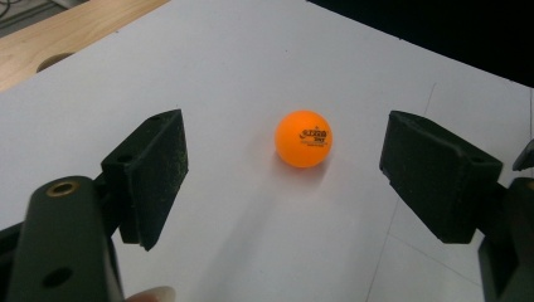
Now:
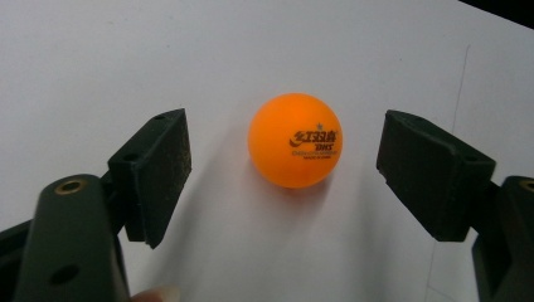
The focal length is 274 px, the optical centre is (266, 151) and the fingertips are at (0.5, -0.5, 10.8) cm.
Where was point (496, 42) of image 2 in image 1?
[457, 81]
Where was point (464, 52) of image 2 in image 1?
[430, 88]
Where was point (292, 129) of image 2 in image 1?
[300, 128]
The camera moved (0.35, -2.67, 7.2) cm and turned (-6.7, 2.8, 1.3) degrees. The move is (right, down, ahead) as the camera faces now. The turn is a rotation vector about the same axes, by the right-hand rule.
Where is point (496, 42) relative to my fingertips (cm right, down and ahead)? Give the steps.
In image 1: (457, 81)
Lens distortion: small
With the camera's turn undone = (457, 81) rotated by (6.7, -2.8, -1.3) degrees = (442, 44)
Disparity in x = 442 - 496 = -54 px
Pixels from centre = 442 - 266 = 176 px
Depth = (focal length × move right - pixels from centre × move ahead) / disparity = (274 × 0.35 - 176 × 7.2) / (-54) = (95.9 - 1267.2) / (-54) = -1171.3 / (-54) = 21.7 cm
Right of the camera ≈ 18.4 cm
Down from the camera ≈ -8.7 cm
Offset = (right, down, depth) - fingertips = (18.4, -8.7, 21.7) - (0.5, -0.5, 10.8) = (17.9, -8.2, 10.9) cm
Between the fingers? no
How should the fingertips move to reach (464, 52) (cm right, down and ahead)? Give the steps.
In image 1: (430, 88)
Lens distortion: small
With the camera's turn undone = (430, 88) rotated by (6.7, -2.8, -1.3) degrees = (416, 52)
Disparity in x = 416 - 464 = -48 px
Pixels from centre = 416 - 266 = 150 px
Depth = (focal length × move right - pixels from centre × move ahead) / disparity = (274 × 0.35 - 150 × 7.2) / (-48) = (95.9 - 1080) / (-48) = -984.1 / (-48) = 20.5 cm
Right of the camera = (x - centre x) × depth / focal length = (464 - 266) × 20.5 / 274 = 14.8 cm
Down from the camera = (y - centre y) × depth / focal length = (52 - 151) × 20.5 / 274 = -7.4 cm
Offset = (right, down, depth) - fingertips = (14.8, -7.4, 20.5) - (0.5, -0.5, 10.8) = (14.3, -6.9, 9.7) cm
Between the fingers? no
